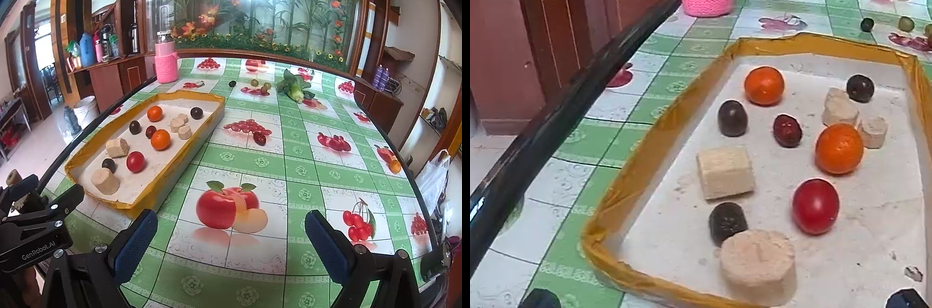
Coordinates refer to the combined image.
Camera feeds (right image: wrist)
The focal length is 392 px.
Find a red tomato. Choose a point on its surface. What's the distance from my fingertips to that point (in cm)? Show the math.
Where the fingertips would meet: pixel (721, 280), depth ≈ 13.1 cm
Red tomato: pixel (815, 205), depth ≈ 21.6 cm
Forward = object depth − fingertip depth = 21.6 − 13.1 = 8.5 cm
Right of the fingertips ≈ 5.3 cm
Down from the fingertips ≈ -2.0 cm
Straight-line distance = √(forward² + right² + down²) = √(8.5² + 5.3² + (-2.0)²) = 10.2 cm
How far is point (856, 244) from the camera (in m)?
0.220
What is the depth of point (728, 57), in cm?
36.8
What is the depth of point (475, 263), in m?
0.207
